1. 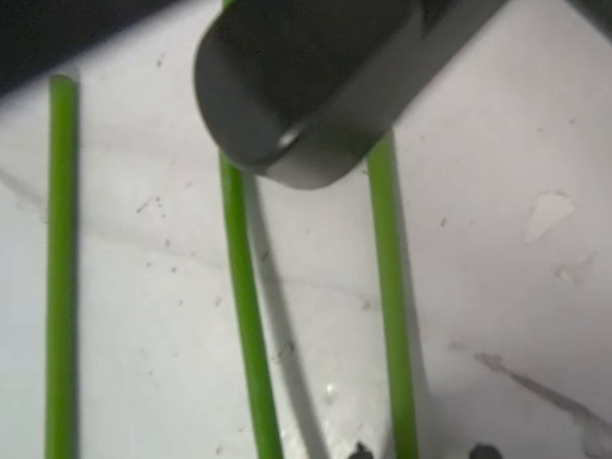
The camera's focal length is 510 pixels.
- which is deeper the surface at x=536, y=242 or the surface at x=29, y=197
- the surface at x=29, y=197
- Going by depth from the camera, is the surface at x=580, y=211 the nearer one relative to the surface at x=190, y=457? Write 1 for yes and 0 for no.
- 1
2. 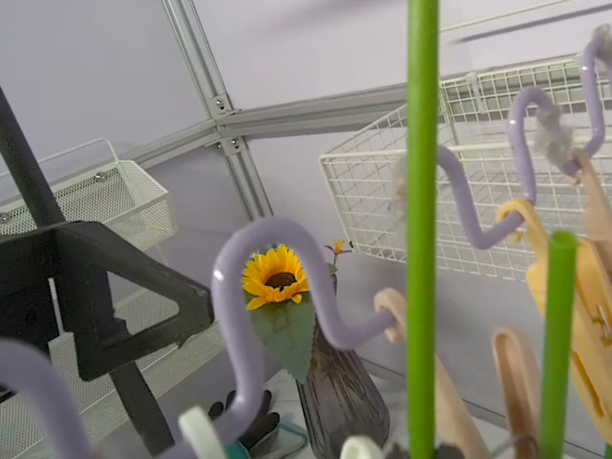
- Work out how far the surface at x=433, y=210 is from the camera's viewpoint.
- around 7.9 centimeters
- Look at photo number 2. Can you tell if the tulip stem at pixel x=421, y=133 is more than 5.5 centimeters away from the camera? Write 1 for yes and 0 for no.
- 1
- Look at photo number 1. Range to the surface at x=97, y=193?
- around 13.9 centimeters
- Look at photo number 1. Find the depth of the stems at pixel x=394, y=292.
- around 10.4 centimeters
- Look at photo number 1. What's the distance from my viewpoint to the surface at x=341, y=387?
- around 11.0 centimeters
